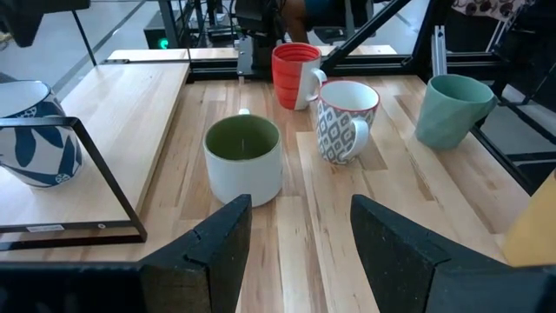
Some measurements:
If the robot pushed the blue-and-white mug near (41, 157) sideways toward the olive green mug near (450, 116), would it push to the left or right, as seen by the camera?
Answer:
right
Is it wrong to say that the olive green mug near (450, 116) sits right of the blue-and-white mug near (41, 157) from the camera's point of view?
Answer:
no
